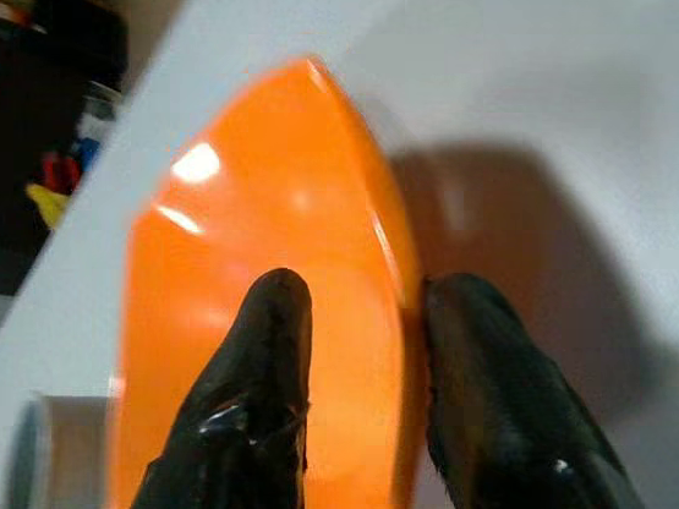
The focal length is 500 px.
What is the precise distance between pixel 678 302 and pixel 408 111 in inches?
4.42

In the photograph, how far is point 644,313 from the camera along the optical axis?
0.118 m

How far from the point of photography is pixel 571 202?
0.134 metres

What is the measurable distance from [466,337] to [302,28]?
0.731 feet

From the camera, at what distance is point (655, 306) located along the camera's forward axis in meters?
0.116

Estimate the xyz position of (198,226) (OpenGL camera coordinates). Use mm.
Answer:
(-66, 13, -231)

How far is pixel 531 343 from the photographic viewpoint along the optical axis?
0.074 meters

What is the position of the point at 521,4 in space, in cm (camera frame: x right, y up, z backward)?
(5.7, 7.8, -15.5)

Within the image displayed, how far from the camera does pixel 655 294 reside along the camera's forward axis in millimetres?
117

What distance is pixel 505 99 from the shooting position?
15.6 centimetres

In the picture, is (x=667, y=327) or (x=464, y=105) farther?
(x=464, y=105)

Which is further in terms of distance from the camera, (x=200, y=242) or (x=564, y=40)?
(x=200, y=242)

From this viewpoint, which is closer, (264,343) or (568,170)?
(264,343)

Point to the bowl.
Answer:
(198,286)

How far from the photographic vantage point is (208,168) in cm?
20.8

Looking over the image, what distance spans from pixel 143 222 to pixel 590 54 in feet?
0.632

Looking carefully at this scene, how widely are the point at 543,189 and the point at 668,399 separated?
60 mm

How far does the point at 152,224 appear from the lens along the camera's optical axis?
234mm
